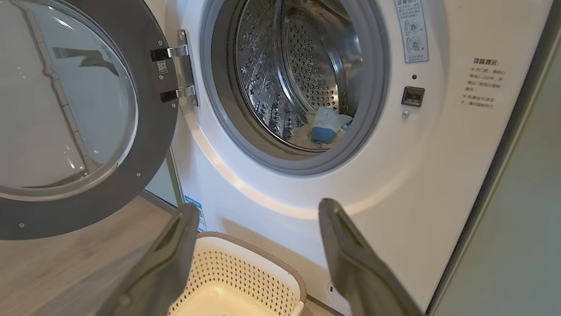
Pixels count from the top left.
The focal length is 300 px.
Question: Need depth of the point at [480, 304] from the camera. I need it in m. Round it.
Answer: Approximately 0.41 metres.

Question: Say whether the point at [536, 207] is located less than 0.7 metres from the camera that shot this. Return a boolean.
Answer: True

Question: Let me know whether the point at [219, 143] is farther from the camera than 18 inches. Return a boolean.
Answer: True

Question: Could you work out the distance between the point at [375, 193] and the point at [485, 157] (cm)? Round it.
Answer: It's about 15 centimetres.

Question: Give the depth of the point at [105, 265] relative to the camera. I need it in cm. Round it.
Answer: About 76 centimetres from the camera.

